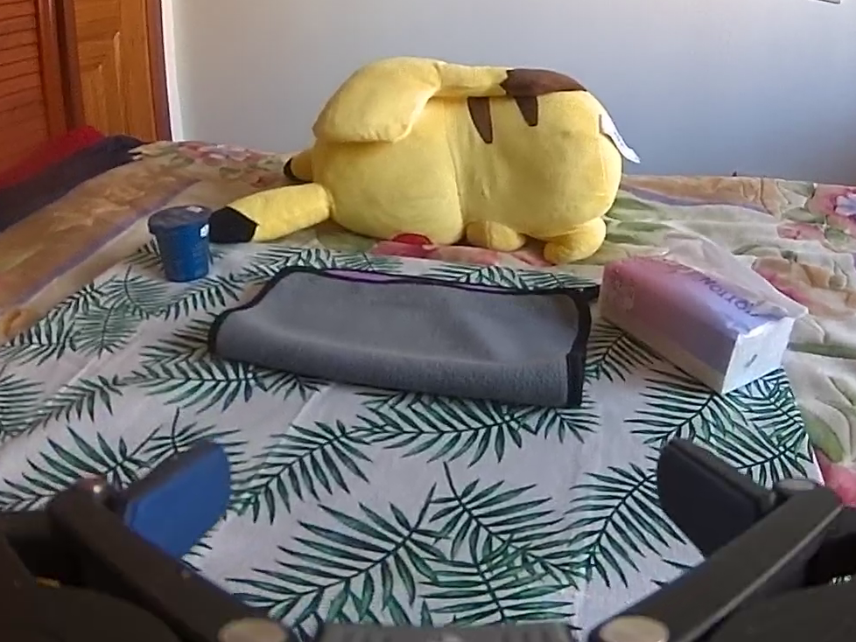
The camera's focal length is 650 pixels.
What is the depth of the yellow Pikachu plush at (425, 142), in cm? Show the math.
True size ≈ 21.7 cm
Endpoints: (420, 235), (431, 59)
Size in the image = √((431 − 420)² + (235 − 59)²) = 176 px
Depth = focal length × true size ÷ size in the image = 650 × 21.7 ÷ 176 = 80.1 cm
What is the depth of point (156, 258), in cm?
67.7
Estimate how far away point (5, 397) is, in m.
0.434
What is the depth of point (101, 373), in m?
0.477
